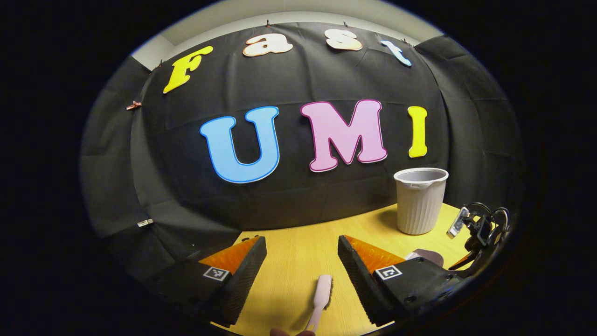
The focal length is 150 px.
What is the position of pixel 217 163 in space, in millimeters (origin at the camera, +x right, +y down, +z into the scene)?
(-316, -37, 520)

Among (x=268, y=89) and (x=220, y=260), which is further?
(x=268, y=89)

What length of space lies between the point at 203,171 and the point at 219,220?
276mm

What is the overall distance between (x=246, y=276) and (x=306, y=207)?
0.554 m

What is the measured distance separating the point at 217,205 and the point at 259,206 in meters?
0.196

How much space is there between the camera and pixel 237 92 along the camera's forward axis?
17.47 inches

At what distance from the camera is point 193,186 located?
541 mm

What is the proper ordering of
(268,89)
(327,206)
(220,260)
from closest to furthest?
(220,260) < (268,89) < (327,206)

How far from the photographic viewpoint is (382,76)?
1.463ft

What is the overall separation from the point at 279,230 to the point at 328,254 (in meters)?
0.291

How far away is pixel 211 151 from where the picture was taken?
1.655 feet

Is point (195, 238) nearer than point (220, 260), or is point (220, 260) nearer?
point (220, 260)

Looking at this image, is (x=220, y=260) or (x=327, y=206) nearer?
(x=220, y=260)

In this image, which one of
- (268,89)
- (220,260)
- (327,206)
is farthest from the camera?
(327,206)

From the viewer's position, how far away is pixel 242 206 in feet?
1.953

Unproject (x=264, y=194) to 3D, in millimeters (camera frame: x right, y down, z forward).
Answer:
(-138, 105, 586)

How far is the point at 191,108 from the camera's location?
0.441m

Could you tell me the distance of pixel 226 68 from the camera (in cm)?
40.1

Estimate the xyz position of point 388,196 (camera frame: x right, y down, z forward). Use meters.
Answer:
(0.444, 0.139, 0.633)

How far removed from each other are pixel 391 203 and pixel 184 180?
1016 millimetres

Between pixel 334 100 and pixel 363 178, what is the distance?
1.249 ft

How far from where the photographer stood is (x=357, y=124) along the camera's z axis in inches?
20.21

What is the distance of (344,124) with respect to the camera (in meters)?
0.508
